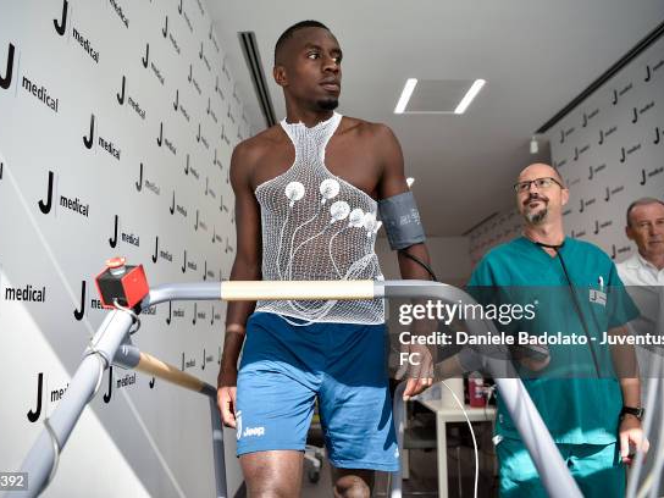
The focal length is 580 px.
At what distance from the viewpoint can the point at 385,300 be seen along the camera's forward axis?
4.36 feet

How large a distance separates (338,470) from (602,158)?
4503 mm

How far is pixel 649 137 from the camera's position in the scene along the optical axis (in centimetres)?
422

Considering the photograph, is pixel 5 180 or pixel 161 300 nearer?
pixel 161 300

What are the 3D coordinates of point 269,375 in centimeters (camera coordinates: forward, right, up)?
(119, -13, -26)

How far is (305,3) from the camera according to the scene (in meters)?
3.40

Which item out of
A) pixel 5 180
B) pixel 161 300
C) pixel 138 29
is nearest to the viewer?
pixel 161 300

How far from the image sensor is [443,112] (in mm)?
5218

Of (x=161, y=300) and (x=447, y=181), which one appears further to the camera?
(x=447, y=181)

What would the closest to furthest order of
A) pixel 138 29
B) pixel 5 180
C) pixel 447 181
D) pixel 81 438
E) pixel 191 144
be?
1. pixel 5 180
2. pixel 81 438
3. pixel 138 29
4. pixel 191 144
5. pixel 447 181

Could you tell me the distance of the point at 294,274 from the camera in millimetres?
1309

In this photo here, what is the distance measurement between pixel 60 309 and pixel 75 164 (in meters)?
0.40

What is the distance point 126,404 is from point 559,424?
1353mm

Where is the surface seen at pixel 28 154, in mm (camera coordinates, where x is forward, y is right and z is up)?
(1322, -700, 218)

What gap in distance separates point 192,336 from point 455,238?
9865 millimetres

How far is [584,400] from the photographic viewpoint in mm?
1722

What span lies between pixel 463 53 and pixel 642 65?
1366 mm

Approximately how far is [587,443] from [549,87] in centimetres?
376

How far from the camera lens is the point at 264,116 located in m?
5.20

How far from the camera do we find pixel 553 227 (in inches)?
78.7

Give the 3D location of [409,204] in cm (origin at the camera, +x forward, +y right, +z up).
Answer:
(135, 18, 10)

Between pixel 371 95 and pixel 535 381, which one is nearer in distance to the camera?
pixel 535 381

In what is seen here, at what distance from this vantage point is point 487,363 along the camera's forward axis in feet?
2.87
